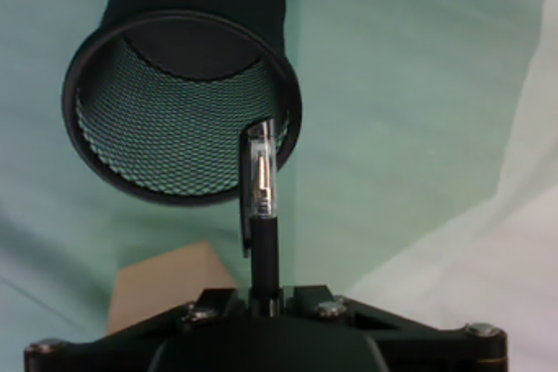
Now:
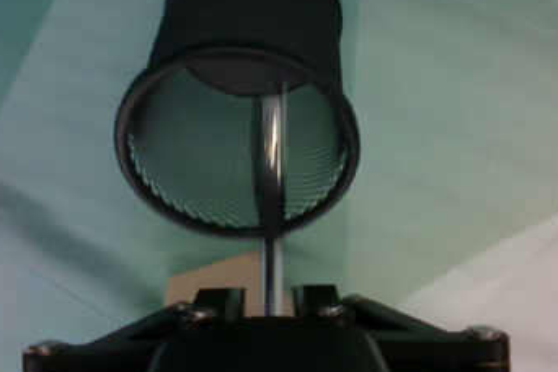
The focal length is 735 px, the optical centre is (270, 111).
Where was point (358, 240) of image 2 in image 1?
[304, 227]
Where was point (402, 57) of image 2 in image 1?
[343, 41]
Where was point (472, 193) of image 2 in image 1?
[413, 177]
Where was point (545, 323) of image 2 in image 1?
[486, 308]
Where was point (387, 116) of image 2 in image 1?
[330, 100]
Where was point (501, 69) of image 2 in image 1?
[436, 52]
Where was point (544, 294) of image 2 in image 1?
[484, 278]
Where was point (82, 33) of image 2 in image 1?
[30, 18]
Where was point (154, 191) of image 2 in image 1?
[102, 159]
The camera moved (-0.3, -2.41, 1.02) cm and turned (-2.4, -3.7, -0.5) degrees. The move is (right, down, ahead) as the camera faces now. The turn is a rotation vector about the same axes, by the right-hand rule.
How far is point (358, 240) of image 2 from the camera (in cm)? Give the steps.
Match in image 1: (304, 227)
Lens distortion: small
With the camera's turn undone = (304, 227) rotated by (2.4, 3.7, 0.5) degrees = (351, 197)
Parallax in y = 197 - 240 = -43 px
Pixels from centre = 197 - 111 = 86 px
Depth = (focal length · move down - pixels from centre · move ahead) / parallax = (735 · (-2.41) - 86 · 1.02) / (-43) = (-1771.35 - 87.72) / (-43) = -1859.07 / (-43) = 43.2 cm
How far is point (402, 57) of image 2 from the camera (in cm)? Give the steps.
Match in image 1: (343, 41)
Lens distortion: small
With the camera's turn undone = (343, 41) rotated by (2.4, 3.7, 0.5) degrees = (393, 10)
Parallax in y = 10 - 57 = -47 px
Pixels from centre = 10 - 111 = -101 px
Depth = (focal length · move down - pixels from centre · move ahead) / parallax = (735 · (-2.41) - (-101) · 1.02) / (-47) = (-1771.35 - (-103.02)) / (-47) = -1668.33 / (-47) = 35.5 cm
